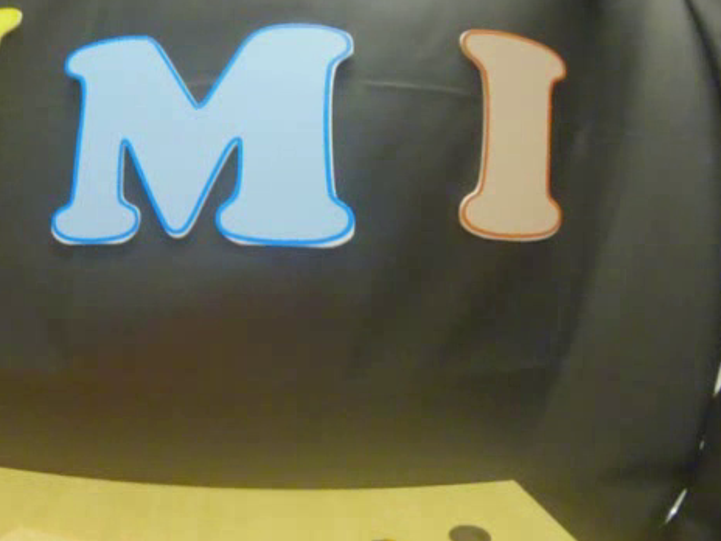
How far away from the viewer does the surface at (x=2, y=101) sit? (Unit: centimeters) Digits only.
47

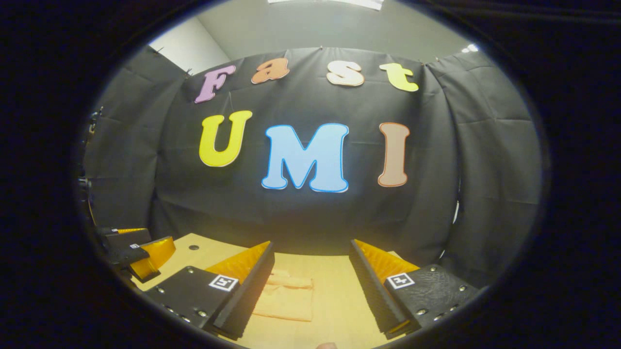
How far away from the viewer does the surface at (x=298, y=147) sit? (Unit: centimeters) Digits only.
61

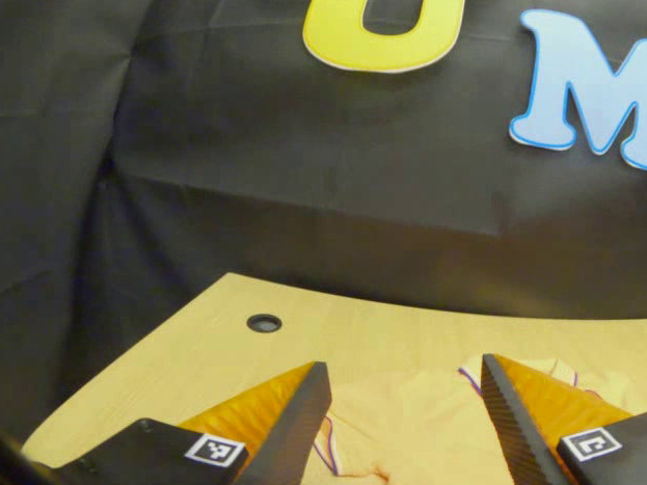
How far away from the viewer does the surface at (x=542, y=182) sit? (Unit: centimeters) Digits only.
49

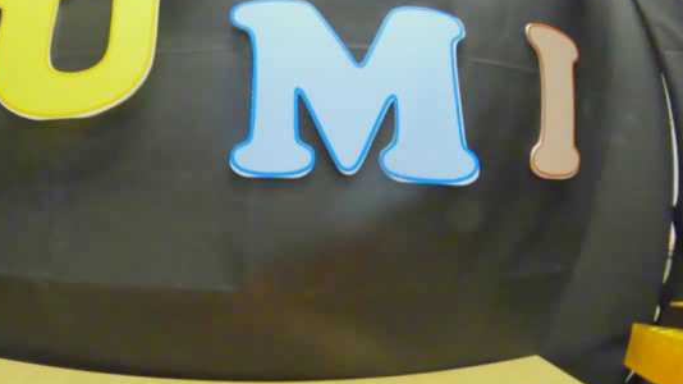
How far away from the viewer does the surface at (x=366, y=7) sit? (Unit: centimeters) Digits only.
65

